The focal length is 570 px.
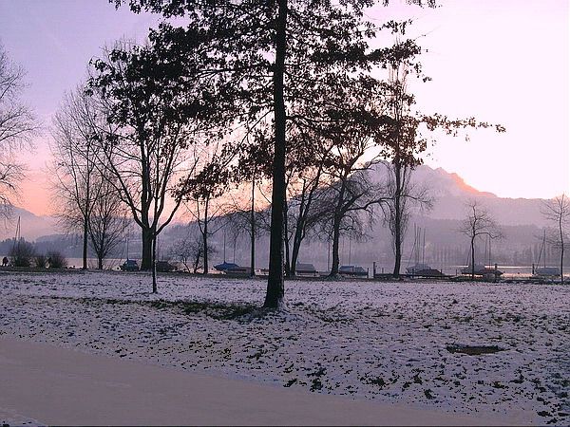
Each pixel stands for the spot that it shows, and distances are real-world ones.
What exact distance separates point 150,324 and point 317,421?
8.82m

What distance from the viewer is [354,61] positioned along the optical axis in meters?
16.2

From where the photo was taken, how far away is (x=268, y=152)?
670 inches

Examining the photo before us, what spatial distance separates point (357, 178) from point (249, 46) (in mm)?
30257

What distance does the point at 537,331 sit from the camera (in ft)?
42.8

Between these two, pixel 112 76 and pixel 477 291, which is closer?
pixel 112 76

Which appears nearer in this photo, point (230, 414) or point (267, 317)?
point (230, 414)

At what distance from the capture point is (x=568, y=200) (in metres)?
66.8

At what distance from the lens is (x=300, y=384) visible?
30.2 ft

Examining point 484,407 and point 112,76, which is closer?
point 484,407

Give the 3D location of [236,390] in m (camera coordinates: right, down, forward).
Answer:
(-0.75, 2.73, 8.73)

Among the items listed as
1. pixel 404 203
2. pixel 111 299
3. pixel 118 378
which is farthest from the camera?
pixel 404 203

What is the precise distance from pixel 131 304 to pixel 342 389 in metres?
11.9

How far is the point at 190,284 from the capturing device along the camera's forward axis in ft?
96.7

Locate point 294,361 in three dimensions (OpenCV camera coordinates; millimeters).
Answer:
(190, 2811, 10789)

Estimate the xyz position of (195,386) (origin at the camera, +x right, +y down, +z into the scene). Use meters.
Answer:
(-1.41, 2.73, 8.91)

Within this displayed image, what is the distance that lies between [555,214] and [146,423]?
6170 cm

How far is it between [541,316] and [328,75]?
360 inches

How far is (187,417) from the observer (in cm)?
708

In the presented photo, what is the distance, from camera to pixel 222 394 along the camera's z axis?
844 centimetres

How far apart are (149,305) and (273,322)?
5864 mm

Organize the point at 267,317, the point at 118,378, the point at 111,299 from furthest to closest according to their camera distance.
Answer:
the point at 111,299
the point at 267,317
the point at 118,378

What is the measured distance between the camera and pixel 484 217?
7044 centimetres
